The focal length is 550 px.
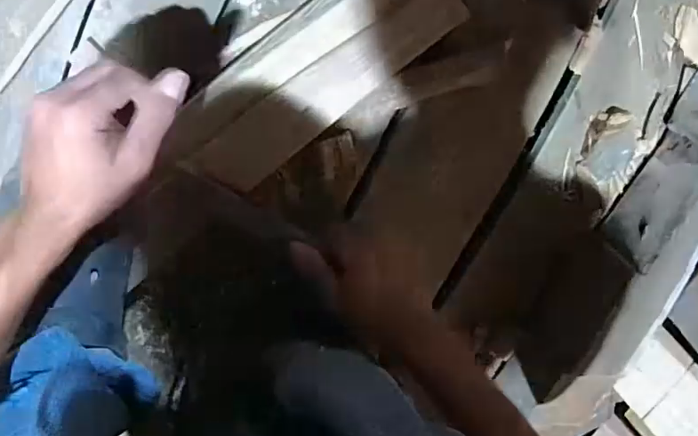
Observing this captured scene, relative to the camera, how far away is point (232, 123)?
1.359ft

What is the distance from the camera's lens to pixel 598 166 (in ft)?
1.774

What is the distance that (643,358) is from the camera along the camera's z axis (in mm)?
648

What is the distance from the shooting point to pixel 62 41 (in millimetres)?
402

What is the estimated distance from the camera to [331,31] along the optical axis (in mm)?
404

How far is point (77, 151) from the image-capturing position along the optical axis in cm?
27.6

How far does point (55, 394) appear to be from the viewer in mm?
232

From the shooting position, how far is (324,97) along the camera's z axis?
0.423 metres

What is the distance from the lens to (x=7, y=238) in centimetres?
27.1

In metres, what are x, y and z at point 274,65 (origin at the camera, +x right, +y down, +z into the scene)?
(-0.053, -0.117, 0.404)

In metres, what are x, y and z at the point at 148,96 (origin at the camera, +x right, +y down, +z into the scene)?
(-0.112, -0.071, 0.292)

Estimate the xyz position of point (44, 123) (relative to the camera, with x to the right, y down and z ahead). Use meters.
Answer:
(-0.167, -0.056, 0.269)
